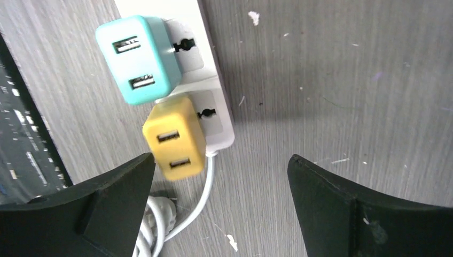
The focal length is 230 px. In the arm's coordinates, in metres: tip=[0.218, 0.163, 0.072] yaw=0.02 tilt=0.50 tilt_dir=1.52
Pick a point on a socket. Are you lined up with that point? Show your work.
Socket: at (216, 115)
Spot straight below the gripper: (218, 140)
Offset right in the image ≈ -0.001 m
Offset up in the image ≈ 0.020 m
Image right, in the arm's axes = (cos(yaw), sin(yaw)) = (cos(0.02), sin(0.02)) = (1.000, 0.020)
Image up, in the arm's axes = (-sin(yaw), cos(yaw)) = (-0.020, 1.000)
Move = offset right · image right + offset up · image up = -0.001 · (1.000, 0.020) + 0.020 · (-0.020, 1.000) = (-0.001, 0.020) m
Goal = tip + move = (0.218, 0.163) + (-0.001, 0.020) = (0.217, 0.183) m
Length of the move = √((-0.001)² + 0.020²) = 0.02002 m
Lined up (within 0.02 m)? 0.02002 ≥ 0.02, so no
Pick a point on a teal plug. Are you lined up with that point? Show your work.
Teal plug: at (138, 56)
Spot straight below the gripper: (218, 140)
Offset right in the image ≈ -0.038 m
Offset up in the image ≈ 0.065 m
Image right, in the arm's axes = (cos(yaw), sin(yaw)) = (cos(0.02), sin(0.02)) = (1.000, 0.020)
Image up, in the arm's axes = (-sin(yaw), cos(yaw)) = (-0.020, 1.000)
Move = offset right · image right + offset up · image up = -0.038 · (1.000, 0.020) + 0.065 · (-0.020, 1.000) = (-0.039, 0.064) m
Goal = tip + move = (0.218, 0.163) + (-0.039, 0.064) = (0.179, 0.227) m
Length of the move = √((-0.039)² + 0.064²) = 0.075 m
Lined up (within 0.02 m)? 0.075 ≥ 0.02, so no
